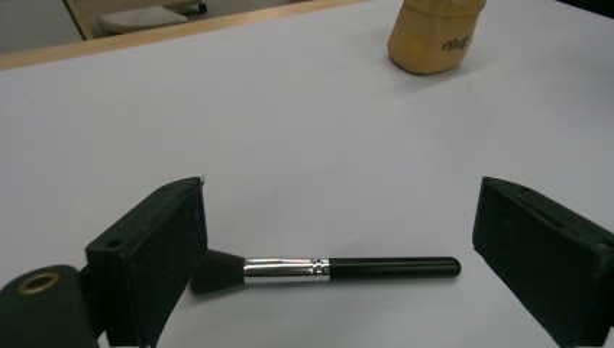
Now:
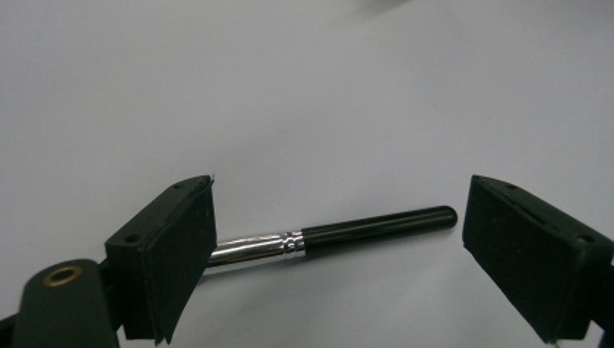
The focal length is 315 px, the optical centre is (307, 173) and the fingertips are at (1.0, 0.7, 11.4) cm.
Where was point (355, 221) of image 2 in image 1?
[371, 258]
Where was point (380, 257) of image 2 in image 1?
[390, 292]
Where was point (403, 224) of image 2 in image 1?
[413, 266]
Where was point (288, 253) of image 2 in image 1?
[316, 275]
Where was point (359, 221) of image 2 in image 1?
[375, 259]
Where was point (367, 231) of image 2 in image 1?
[381, 268]
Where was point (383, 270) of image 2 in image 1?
[392, 303]
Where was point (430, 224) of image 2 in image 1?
[437, 270]
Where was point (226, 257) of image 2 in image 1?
[261, 270]
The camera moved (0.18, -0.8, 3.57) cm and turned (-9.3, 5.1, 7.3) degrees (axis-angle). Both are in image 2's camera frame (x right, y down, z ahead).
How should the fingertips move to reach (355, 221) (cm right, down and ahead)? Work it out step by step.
In image 1: (371, 258)
Lens distortion: small
Corrected for the turn = (371, 258) rotated by (9.3, -5.1, -7.3) degrees = (348, 198)
Disparity in y = 198 - 221 = -23 px
Pixels from centre = 198 - 173 = 25 px
Depth = (focal length * move down - pixels from centre * move ahead) / disparity = (315 * (-0.8) - 25 * 3.57) / (-23) = (-252 - 89.25) / (-23) = -341.25 / (-23) = 14.8 cm
Right of the camera = (x - centre x) * depth / focal length = (355 - 307) * 14.8 / 315 = 2.3 cm
Down from the camera = (y - centre y) * depth / focal length = (221 - 173) * 14.8 / 315 = 2.3 cm
From the fingertips = (right, down, depth) - fingertips = (2.3, 2.3, 14.8) - (1.0, 0.7, 11.4) = (1.3, 1.6, 3.4) cm
Is that point where the fingertips would close? no
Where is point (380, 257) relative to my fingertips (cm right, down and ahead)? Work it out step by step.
In image 1: (390, 292)
Lens distortion: small
Corrected for the turn = (390, 292) rotated by (9.3, -5.1, -7.3) degrees = (368, 226)
Disparity in y = 226 - 257 = -31 px
Pixels from centre = 226 - 173 = 53 px
Depth = (focal length * move down - pixels from centre * move ahead) / disparity = (315 * (-0.8) - 53 * 3.57) / (-31) = (-252 - 189.21) / (-31) = -441.21 / (-31) = 14.2 cm
Right of the camera = (x - centre x) * depth / focal length = (380 - 307) * 14.2 / 315 = 3.3 cm
Down from the camera = (y - centre y) * depth / focal length = (257 - 173) * 14.2 / 315 = 3.8 cm
From the fingertips = (right, down, depth) - fingertips = (3.3, 3.8, 14.2) - (1.0, 0.7, 11.4) = (2.3, 3.1, 2.8) cm
Is that point where the fingertips would close? no
